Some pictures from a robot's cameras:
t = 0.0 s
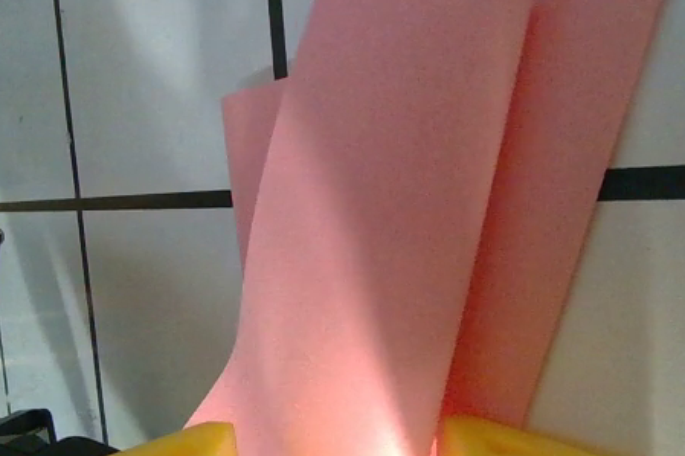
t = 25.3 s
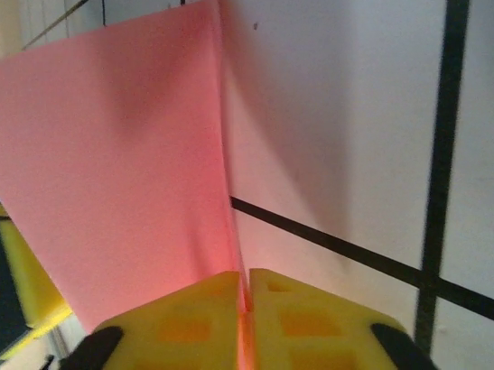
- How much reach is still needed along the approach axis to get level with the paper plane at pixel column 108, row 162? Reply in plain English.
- Counting only the direction the gripper points, the paper plane at pixel column 108, row 162 is ahead of the jaw tips by 3.1 centimeters.
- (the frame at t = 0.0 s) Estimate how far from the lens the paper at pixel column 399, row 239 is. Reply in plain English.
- Measured from the camera, the paper at pixel column 399, row 239 is 8.7 centimeters away.
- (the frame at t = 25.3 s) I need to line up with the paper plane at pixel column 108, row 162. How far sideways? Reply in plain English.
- The TCP must translate sideways to align with the paper plane at pixel column 108, row 162, by 4.2 centimeters to the left.
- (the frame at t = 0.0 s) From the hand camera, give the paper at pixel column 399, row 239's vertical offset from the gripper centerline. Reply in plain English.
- In the gripper's frame, the paper at pixel column 399, row 239 sits relative to its pointing line, up or down, at 3.2 centimeters up.
